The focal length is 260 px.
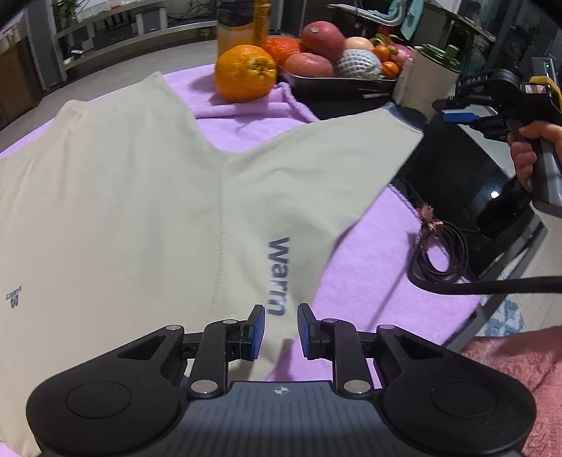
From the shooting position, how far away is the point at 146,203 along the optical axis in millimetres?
247

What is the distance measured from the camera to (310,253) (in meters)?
0.240

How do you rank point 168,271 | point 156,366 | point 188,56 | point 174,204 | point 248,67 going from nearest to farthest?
point 156,366 → point 168,271 → point 174,204 → point 248,67 → point 188,56

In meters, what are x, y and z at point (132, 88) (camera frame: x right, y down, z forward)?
(-0.298, -0.317, 0.381)

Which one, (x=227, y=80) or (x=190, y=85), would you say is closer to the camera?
(x=227, y=80)

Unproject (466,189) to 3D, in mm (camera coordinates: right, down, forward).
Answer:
(291, -95, 333)

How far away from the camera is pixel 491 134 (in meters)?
0.250

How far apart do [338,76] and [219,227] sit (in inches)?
15.31

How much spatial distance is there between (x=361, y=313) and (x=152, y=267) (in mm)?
189

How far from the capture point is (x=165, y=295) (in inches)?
8.02

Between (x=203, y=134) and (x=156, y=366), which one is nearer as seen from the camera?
(x=156, y=366)

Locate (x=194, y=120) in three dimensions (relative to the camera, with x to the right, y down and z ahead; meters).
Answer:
(-0.123, -0.180, 0.318)

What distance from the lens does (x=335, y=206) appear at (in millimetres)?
274

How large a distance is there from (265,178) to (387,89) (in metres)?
0.377

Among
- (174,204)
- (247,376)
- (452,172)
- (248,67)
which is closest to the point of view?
(247,376)

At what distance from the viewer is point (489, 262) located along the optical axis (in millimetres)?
261

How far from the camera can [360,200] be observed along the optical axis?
0.283 meters

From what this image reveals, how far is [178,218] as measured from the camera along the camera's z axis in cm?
24.2

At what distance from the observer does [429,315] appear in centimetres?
21.9

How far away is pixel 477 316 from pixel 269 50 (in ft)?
1.726

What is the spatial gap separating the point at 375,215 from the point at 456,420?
9.99 inches

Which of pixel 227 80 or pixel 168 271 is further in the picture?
pixel 227 80

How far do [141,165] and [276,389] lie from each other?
0.306 m
